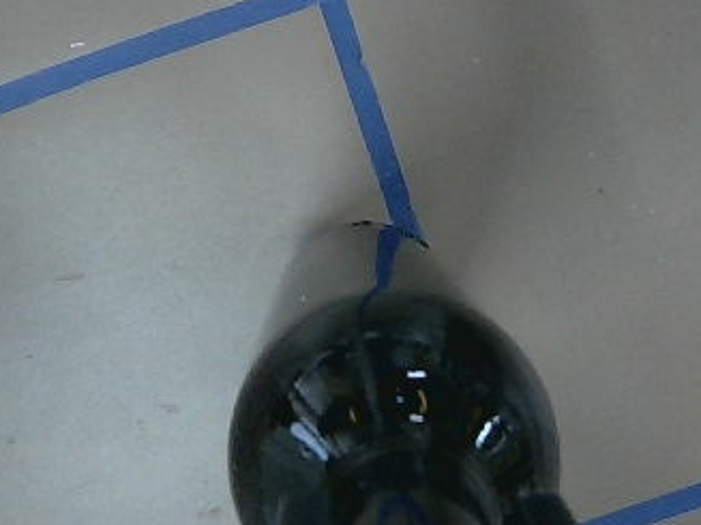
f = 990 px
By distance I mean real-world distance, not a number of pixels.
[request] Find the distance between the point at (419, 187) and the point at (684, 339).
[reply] 12.2 centimeters.
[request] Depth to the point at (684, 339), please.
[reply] 39.5 centimeters.
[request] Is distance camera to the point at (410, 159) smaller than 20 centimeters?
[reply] No.
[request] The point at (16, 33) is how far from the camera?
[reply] 36.9 centimeters.
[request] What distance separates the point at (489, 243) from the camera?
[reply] 38.7 centimeters.
